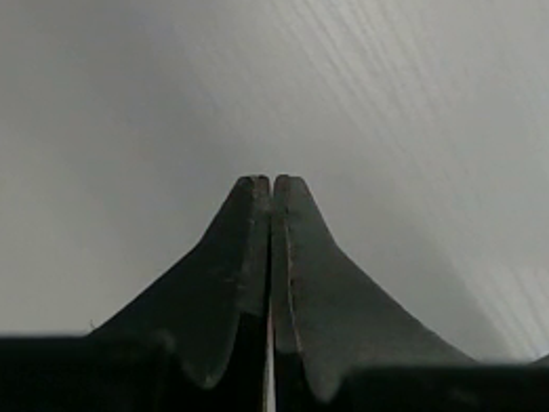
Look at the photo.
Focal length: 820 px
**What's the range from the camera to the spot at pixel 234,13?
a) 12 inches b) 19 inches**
a

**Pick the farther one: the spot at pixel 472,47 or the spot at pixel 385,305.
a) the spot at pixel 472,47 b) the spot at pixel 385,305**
a

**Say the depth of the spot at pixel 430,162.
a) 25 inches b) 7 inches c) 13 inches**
c

